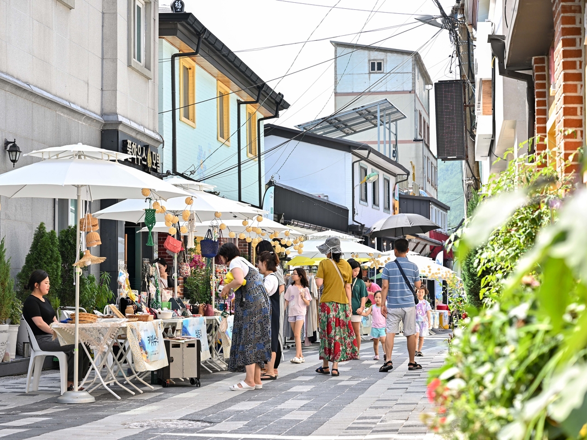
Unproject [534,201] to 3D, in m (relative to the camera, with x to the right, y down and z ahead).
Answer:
(0.78, -0.06, 2.65)

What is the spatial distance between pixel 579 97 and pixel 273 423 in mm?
3745

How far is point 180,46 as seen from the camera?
67.2 ft

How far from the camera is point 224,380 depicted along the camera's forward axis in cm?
1093

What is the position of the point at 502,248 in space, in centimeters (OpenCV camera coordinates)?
(141, 19, 555)

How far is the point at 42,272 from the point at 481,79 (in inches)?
340

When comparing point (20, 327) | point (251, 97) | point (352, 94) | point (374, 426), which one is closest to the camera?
point (374, 426)

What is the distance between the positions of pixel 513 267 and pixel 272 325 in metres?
6.82

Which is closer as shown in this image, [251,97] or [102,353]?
[102,353]

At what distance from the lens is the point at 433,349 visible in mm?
18910

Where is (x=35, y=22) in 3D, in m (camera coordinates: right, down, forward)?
(-4.21, -3.22, 13.29)

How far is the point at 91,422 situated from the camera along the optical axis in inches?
287

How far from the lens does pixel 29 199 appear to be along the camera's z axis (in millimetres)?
12977

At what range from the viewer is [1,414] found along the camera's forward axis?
7.75m

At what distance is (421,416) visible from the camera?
2491 millimetres

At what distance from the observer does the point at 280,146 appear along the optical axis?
32.8m

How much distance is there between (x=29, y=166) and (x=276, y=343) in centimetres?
452

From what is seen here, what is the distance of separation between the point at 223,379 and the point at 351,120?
3129 centimetres

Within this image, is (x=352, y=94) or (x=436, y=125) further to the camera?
(x=352, y=94)

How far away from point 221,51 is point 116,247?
26.0 feet

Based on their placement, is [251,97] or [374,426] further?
[251,97]

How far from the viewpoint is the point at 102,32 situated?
15977 millimetres

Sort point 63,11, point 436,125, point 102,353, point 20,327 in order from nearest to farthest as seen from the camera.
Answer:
point 102,353
point 20,327
point 63,11
point 436,125
